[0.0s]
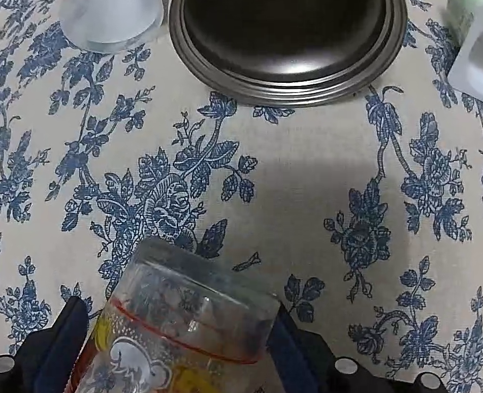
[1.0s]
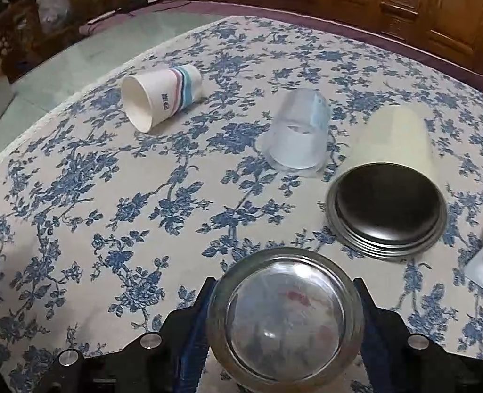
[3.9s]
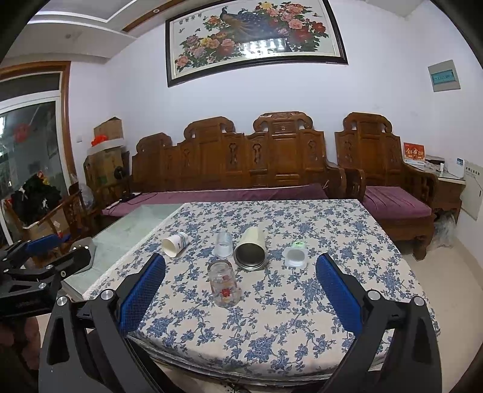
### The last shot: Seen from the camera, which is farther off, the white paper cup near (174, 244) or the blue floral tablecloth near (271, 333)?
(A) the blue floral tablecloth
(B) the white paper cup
(B)

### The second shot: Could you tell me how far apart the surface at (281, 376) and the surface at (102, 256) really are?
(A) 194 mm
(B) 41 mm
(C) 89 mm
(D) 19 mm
(A)

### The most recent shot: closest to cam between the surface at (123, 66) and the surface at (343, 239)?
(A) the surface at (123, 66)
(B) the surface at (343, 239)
(B)

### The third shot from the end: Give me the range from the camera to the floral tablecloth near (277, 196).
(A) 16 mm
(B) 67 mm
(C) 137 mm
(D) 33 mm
(C)

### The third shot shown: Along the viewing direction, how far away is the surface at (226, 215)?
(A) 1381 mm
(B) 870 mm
(B)

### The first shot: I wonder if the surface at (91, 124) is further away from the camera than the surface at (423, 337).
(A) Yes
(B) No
(A)

